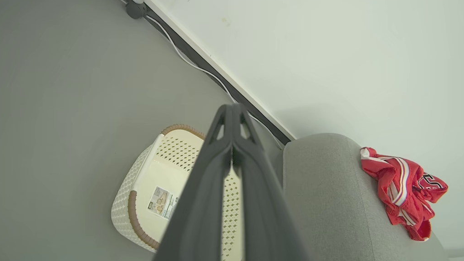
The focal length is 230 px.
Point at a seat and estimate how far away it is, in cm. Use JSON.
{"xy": [333, 197], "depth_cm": 51.9}
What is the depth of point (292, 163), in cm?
65.4
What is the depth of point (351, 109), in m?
0.74
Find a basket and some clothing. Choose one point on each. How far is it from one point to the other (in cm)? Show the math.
Basket: at (156, 170), depth ≈ 48.7 cm
Clothing: at (401, 187), depth ≈ 49.4 cm
Difference in the image plane ≈ 54.6 cm
Depth difference = 49.4 - 48.7 = 0.7 cm
Straight-line distance = √(difference in the image plane² + depth difference²) = √(54.6² + 0.7²) = 54.6 cm
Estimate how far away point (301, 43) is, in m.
0.61
